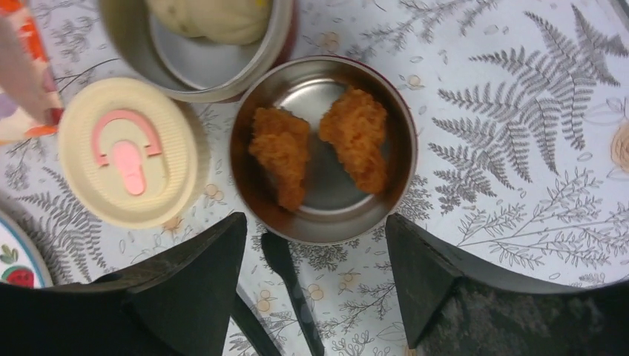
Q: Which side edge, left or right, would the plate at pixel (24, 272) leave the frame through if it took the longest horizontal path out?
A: Right
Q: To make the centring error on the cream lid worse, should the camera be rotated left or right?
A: Right
